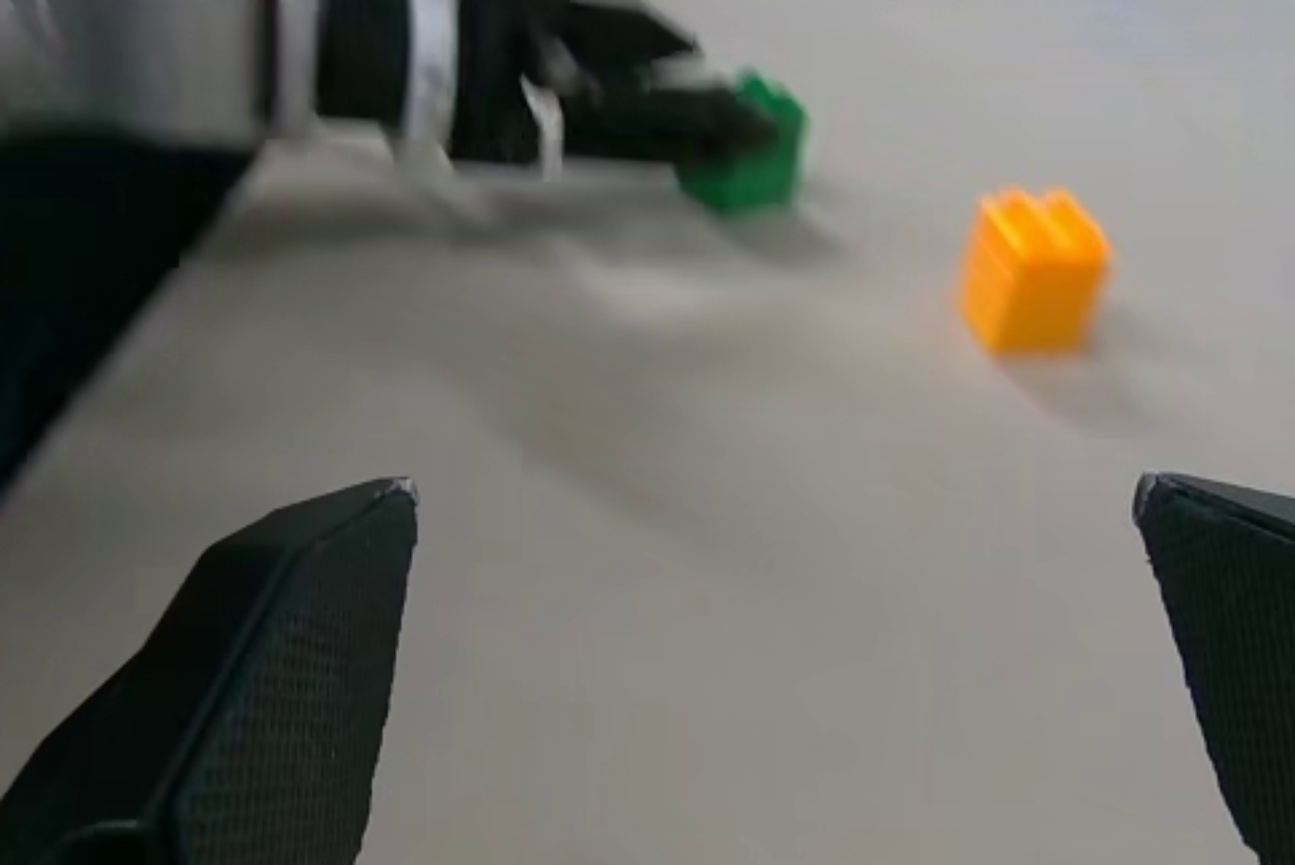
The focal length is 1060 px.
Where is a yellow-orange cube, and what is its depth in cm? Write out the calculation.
Position in the image: (1042, 250)
Opposite edges: (1034, 196), (1034, 352)
Apparent size = 352 - 196 = 156 px
Real size ≈ 5.0 cm
Distance from the camera = focal length · real size / apparent size = 1060 · 5.0 / 156 = 34.0 cm
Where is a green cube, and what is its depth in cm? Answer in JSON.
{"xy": [761, 180], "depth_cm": 39.6}
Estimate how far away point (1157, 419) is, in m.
0.330
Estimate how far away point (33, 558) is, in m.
0.242
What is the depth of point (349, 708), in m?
0.082
